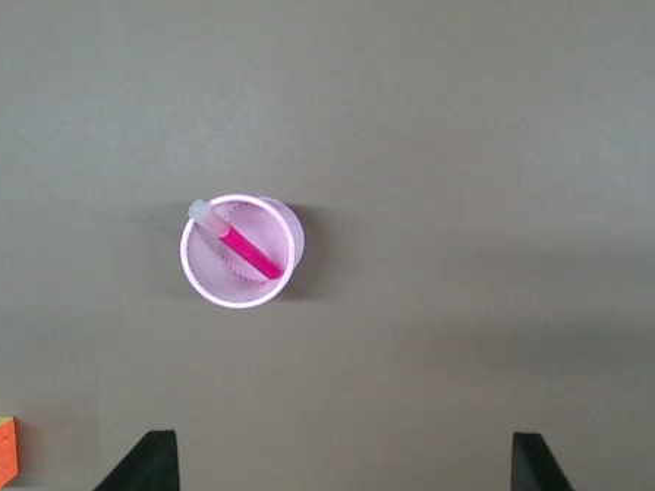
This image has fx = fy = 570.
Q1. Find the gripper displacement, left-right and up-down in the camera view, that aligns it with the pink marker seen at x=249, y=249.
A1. 0.102 metres to the left and 0.036 metres up

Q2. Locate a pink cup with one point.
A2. x=191, y=270

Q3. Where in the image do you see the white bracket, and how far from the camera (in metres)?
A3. not in frame

